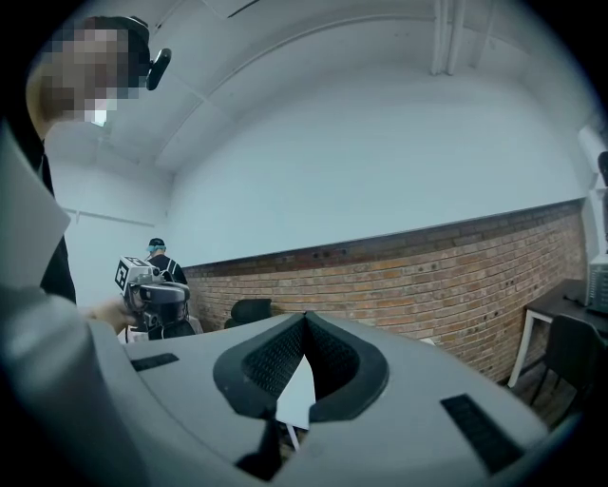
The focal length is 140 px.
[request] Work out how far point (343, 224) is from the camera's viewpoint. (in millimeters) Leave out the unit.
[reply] 784
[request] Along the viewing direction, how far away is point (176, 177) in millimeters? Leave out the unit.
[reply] 1948
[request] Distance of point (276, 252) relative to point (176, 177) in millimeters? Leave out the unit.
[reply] 2668
